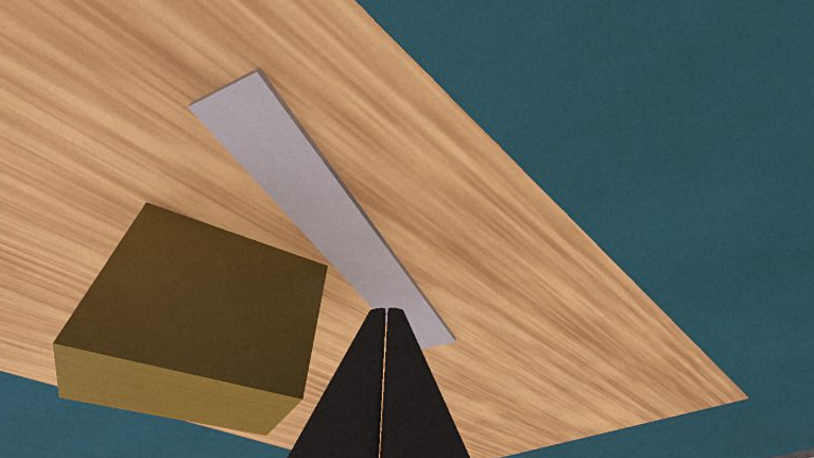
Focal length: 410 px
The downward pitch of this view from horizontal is 44°.
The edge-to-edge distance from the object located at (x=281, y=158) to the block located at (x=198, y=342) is 0.5 cm.
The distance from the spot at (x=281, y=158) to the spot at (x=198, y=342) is 6.8 cm.
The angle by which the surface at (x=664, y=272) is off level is 0°.
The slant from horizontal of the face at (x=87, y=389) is 0°.
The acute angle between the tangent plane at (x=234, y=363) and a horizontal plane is 90°.
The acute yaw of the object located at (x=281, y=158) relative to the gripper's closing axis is 67°.
